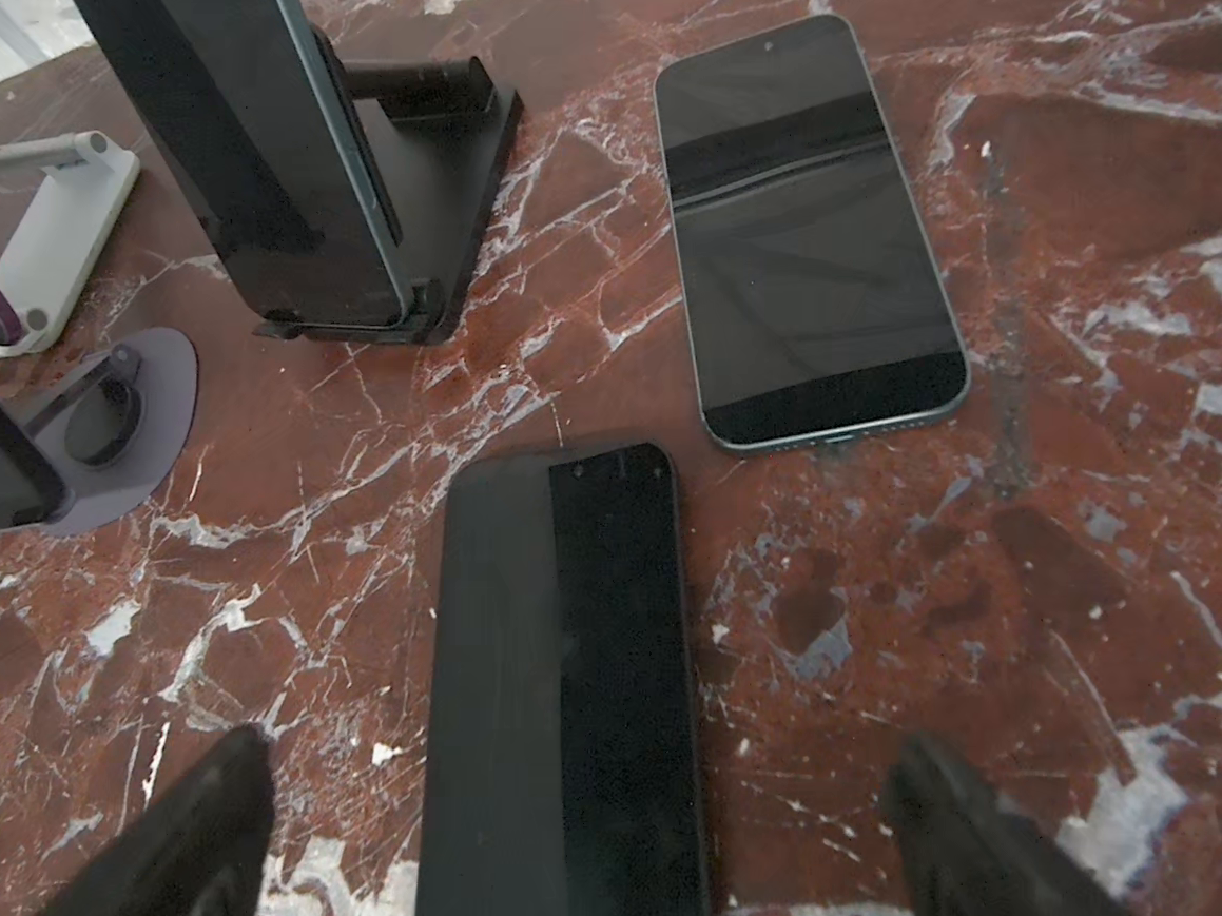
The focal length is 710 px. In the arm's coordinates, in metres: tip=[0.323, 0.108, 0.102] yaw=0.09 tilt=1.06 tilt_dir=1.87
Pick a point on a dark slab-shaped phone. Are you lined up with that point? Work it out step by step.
Dark slab-shaped phone: pixel (564, 870)
Spot straight below the gripper: (692, 787)
Offset right in the image ≈ -0.031 m
Offset up in the image ≈ -0.015 m
Image right, in the arm's axes = (cos(yaw), sin(yaw)) = (cos(0.09), sin(0.09)) = (0.996, 0.090)
Image up, in the arm's axes = (-sin(yaw), cos(yaw)) = (-0.090, 0.996)
Move = offset right × image right + offset up × image up = -0.031 × (0.996, 0.090) + (-0.015) × (-0.090, 0.996) = (-0.030, -0.018) m
Target = tip + move = (0.323, 0.108) + (-0.030, -0.018) = (0.293, 0.090) m
Distance to move = √((-0.030)² + (-0.018)²) = 0.035 m
Lined up (within 0.02 m)? 0.035 ≥ 0.02, so no
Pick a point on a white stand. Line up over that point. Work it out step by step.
White stand: pixel (93, 172)
Spot straight below the gripper: (692, 787)
Offset right in the image ≈ -0.281 m
Offset up in the image ≈ 0.264 m
Image right, in the arm's axes = (cos(yaw), sin(yaw)) = (cos(0.09), sin(0.09)) = (0.996, 0.090)
Image up, in the arm's axes = (-sin(yaw), cos(yaw)) = (-0.090, 0.996)
Move = offset right × image right + offset up × image up = -0.281 × (0.996, 0.090) + 0.264 × (-0.090, 0.996) = (-0.304, 0.238) m
Target = tip + move = (0.323, 0.108) + (-0.304, 0.238) = (0.019, 0.346) m
Distance to move = √((-0.304)² + 0.238²) = 0.386 m
Already lined up (within 0.02 m)? 0.386 ≥ 0.02, so no
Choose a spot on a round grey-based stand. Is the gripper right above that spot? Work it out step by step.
Round grey-based stand: pixel (107, 488)
Spot straight below the gripper: (692, 787)
Offset right in the image ≈ -0.220 m
Offset up in the image ≈ 0.100 m
Image right, in the arm's axes = (cos(yaw), sin(yaw)) = (cos(0.09), sin(0.09)) = (0.996, 0.090)
Image up, in the arm's axes = (-sin(yaw), cos(yaw)) = (-0.090, 0.996)
Move = offset right × image right + offset up × image up = -0.220 × (0.996, 0.090) + 0.100 × (-0.090, 0.996) = (-0.228, 0.080) m
Target = tip + move = (0.323, 0.108) + (-0.228, 0.080) = (0.095, 0.188) m
Distance to move = √((-0.228)² + 0.080²) = 0.242 m
Lined up (within 0.02 m)? 0.242 ≥ 0.02, so no
